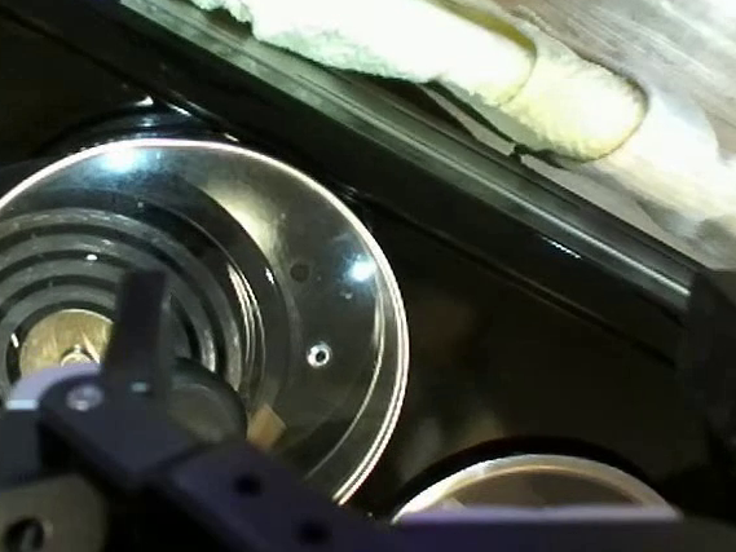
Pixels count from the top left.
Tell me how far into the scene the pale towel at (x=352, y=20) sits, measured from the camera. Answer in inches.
18.2 in
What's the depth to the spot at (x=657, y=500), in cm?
50.2 cm
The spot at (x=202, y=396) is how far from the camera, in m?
0.343 m
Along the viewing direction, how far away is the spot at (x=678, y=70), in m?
1.364 m
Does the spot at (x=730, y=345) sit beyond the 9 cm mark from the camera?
yes
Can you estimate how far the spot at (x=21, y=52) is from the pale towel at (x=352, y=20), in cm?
16.5 cm
